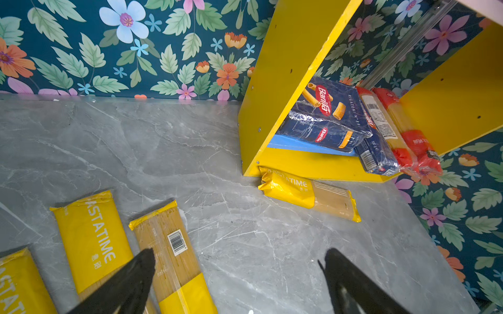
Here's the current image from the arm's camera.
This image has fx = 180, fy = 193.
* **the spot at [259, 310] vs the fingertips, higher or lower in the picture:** lower
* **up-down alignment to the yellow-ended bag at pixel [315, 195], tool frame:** down: 7.9 inches
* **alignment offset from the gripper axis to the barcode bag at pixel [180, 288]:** left: 3.9 inches, down: 9.0 inches
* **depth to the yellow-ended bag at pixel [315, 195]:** 18.1 inches
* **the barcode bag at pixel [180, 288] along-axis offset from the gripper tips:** 4.4 inches
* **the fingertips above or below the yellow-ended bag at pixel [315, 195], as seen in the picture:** below
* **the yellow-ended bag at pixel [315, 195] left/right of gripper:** right
